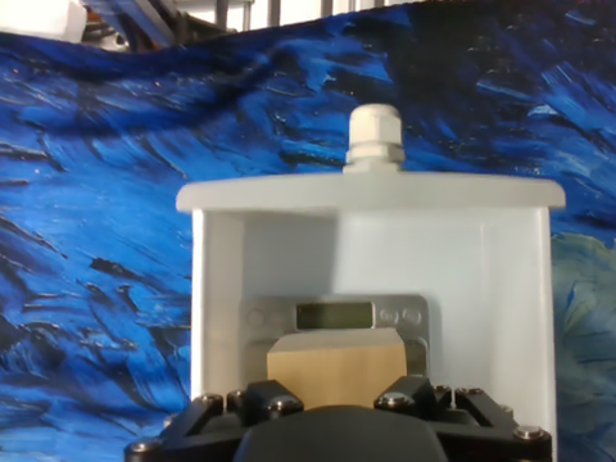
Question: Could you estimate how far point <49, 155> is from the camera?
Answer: Looks like 43.7 cm.

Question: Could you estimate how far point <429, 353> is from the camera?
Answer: Looks like 31.1 cm.

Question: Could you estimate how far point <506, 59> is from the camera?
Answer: Looks like 42.6 cm.

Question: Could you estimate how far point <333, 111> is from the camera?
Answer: Looks like 43.1 cm.

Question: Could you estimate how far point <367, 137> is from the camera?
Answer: Looks like 26.6 cm.

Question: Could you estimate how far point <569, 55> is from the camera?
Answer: Looks like 42.4 cm.

